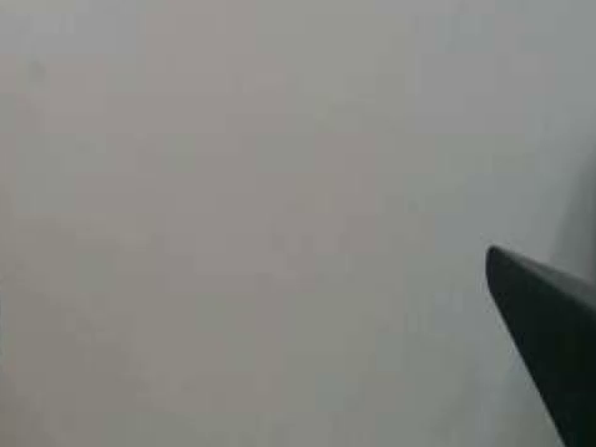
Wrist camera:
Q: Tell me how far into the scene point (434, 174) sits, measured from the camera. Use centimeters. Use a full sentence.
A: The camera depth at point (434, 174) is 73.3 centimeters.
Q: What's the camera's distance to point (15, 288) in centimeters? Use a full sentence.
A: Point (15, 288) is at a depth of 64.8 centimeters.
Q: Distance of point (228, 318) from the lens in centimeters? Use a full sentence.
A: Along the camera's viewing axis, point (228, 318) is 69.6 centimeters out.
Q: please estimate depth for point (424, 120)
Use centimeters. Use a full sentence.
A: Seen from the camera, point (424, 120) lies at a depth of 72.9 centimeters.
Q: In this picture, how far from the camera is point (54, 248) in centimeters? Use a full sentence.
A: Relative to the camera, point (54, 248) sits at a depth of 65.6 centimeters.
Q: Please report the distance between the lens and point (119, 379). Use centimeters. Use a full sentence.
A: The camera sees point (119, 379) at a depth of 67.5 centimeters.
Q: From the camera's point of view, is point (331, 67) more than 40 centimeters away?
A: yes
